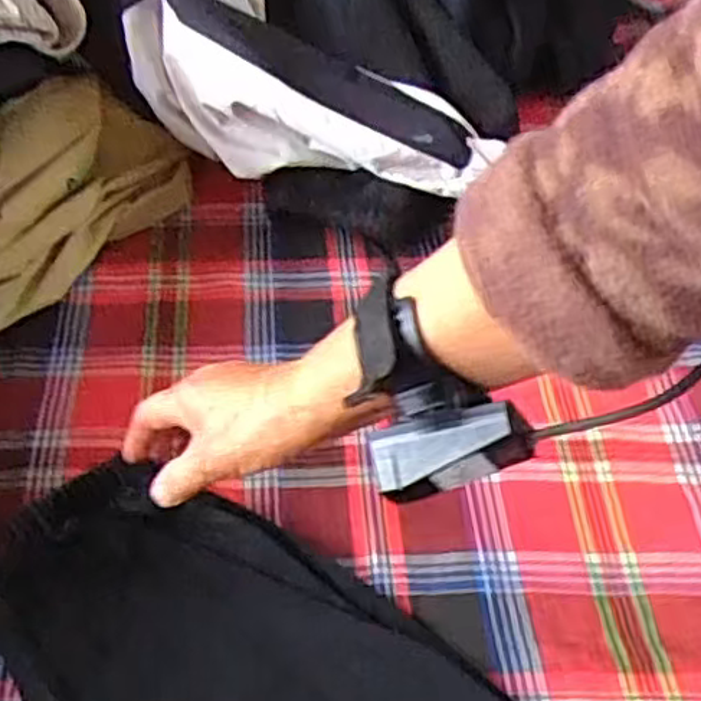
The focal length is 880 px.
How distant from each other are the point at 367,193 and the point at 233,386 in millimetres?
285

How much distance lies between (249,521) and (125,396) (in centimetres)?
14.5

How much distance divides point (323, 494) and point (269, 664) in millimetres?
118

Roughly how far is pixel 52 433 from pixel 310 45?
356mm

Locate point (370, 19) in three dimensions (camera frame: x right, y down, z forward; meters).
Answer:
(0.016, -0.267, 0.710)

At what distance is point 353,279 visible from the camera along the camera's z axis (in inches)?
27.18

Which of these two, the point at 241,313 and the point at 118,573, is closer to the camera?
the point at 118,573

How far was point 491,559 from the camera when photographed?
0.545m

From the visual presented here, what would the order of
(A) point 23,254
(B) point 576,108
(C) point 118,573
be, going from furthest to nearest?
1. (A) point 23,254
2. (C) point 118,573
3. (B) point 576,108

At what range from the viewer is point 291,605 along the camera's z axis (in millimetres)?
514

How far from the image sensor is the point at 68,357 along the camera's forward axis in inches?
25.00

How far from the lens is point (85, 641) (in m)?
0.484

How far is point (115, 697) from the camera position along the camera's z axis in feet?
1.557

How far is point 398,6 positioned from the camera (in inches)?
28.70

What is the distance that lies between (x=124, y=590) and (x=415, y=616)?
17.1 centimetres

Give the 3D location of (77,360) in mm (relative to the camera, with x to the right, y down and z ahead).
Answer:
(-200, 7, 632)

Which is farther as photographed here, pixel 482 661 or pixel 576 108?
pixel 482 661

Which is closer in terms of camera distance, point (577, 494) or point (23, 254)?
point (577, 494)

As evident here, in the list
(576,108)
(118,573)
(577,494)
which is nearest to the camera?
(576,108)

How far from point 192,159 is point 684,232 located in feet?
1.716

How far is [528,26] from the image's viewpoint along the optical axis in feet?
2.528

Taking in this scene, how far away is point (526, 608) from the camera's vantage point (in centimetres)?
53.0

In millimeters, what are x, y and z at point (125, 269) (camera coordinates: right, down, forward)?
(-178, -64, 684)
